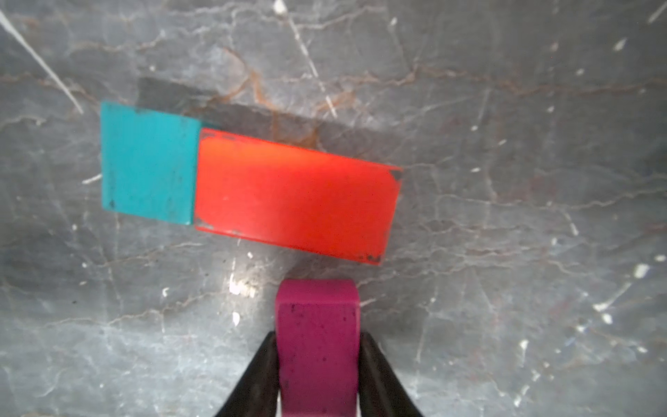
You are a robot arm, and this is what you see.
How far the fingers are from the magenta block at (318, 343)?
0.7 in.
